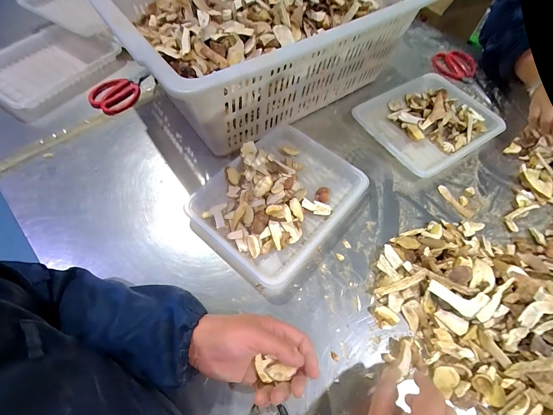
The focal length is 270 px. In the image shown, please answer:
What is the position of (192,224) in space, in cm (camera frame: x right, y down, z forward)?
(-13.3, 2.8, 42.8)

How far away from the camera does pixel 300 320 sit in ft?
1.236

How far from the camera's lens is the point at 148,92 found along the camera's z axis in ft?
2.000

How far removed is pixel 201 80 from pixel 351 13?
0.376 metres

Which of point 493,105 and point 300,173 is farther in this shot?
point 493,105

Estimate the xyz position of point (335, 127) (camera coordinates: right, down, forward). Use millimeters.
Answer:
(125, -169, 571)

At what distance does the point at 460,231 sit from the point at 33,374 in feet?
1.786

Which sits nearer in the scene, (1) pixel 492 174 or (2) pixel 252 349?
(2) pixel 252 349

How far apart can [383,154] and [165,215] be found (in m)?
0.422

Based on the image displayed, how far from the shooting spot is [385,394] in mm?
287

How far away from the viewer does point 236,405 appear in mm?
326

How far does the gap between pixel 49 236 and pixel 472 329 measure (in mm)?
635

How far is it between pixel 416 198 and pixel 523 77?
41.5 cm

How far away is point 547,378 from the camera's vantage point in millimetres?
320

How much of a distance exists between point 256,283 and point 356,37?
44.3 cm

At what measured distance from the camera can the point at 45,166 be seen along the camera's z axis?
19.48 inches

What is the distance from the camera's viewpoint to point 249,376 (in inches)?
12.59

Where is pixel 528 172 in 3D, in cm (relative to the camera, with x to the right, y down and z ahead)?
(48.0, -6.6, 51.2)

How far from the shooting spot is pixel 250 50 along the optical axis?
431 mm

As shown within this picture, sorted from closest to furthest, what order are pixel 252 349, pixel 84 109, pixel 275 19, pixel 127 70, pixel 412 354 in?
pixel 252 349 → pixel 412 354 → pixel 275 19 → pixel 84 109 → pixel 127 70

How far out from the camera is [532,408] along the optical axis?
325mm

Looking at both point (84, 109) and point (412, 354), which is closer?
point (412, 354)

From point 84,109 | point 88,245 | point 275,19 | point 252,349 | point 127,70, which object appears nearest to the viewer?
point 252,349
